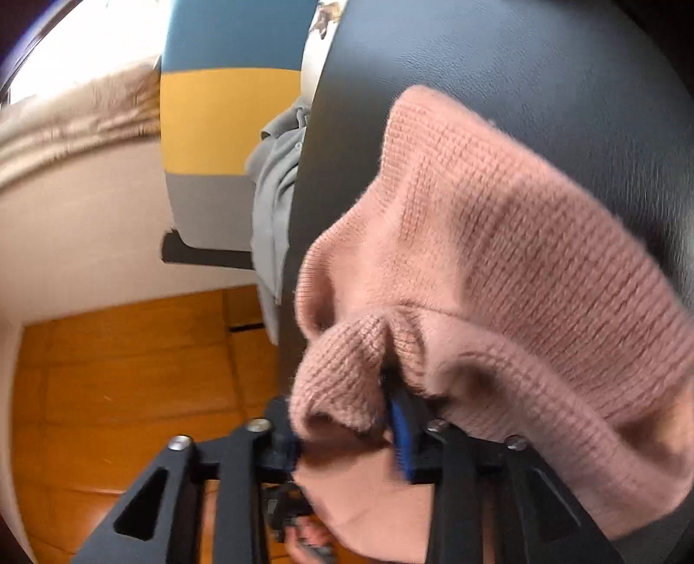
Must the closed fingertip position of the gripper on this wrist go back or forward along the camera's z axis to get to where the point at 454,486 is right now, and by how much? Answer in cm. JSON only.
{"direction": "back", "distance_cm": 7.9}

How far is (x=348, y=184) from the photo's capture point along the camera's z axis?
0.19 m

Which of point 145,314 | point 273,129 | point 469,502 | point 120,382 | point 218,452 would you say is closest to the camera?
point 469,502

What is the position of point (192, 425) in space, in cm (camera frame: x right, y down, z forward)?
(-73.0, 58.4, 104.6)

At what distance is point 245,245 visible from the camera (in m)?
1.07

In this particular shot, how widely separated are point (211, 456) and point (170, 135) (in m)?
0.99

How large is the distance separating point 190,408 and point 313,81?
1.38 m

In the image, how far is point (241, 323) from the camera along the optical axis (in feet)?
4.74

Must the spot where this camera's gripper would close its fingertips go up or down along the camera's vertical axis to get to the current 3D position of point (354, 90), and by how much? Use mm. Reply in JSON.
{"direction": "up", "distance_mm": 198}

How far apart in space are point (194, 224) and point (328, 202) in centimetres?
95.2

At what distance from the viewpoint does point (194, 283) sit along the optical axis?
4.705 feet

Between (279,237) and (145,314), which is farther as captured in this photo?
(145,314)

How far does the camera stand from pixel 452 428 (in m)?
0.07

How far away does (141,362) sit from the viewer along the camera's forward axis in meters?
1.12

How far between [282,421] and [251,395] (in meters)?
1.30

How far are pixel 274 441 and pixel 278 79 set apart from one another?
0.85 m

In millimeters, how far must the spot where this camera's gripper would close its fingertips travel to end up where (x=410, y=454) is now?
65

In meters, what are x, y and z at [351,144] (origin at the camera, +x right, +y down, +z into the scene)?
(0.005, -0.120, 0.176)

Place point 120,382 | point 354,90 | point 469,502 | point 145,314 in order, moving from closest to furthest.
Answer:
1. point 469,502
2. point 354,90
3. point 120,382
4. point 145,314

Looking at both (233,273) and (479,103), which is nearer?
(479,103)

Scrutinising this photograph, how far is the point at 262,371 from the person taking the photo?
131.7 cm

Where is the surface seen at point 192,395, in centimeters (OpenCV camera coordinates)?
(-76.0, 45.8, 113.5)

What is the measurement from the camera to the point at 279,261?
766mm

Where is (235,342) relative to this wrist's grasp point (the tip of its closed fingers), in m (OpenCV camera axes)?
(-0.596, 0.176, 1.241)

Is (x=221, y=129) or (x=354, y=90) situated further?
(x=221, y=129)

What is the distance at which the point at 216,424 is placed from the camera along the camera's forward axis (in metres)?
1.09

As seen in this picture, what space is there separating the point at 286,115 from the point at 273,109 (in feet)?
0.26
